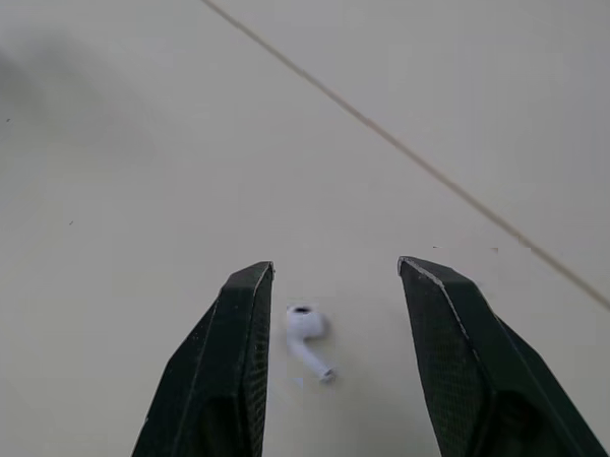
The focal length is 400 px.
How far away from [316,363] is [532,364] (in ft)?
0.248

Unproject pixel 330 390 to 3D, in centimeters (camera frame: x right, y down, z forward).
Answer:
(0.8, 4.8, 11.8)

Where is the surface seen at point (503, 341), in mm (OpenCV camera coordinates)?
(32, 18, 63)

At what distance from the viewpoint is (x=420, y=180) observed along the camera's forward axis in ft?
0.668

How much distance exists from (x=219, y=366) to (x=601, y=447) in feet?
0.187

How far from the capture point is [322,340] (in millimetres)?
131

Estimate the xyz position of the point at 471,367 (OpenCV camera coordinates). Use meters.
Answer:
(0.026, 0.022, 0.062)

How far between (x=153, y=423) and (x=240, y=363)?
0.015 m

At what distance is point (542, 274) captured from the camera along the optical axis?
17.7 centimetres

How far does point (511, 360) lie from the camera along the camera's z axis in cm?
6.1

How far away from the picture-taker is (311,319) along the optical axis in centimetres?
13.5

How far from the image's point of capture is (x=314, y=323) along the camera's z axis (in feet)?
0.441

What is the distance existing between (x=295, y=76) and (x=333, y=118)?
45 mm

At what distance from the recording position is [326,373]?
0.403 feet

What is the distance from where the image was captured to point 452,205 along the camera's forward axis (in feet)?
0.638

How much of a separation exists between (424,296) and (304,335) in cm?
6.1

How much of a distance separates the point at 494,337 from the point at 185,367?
50mm

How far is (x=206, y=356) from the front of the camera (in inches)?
2.50
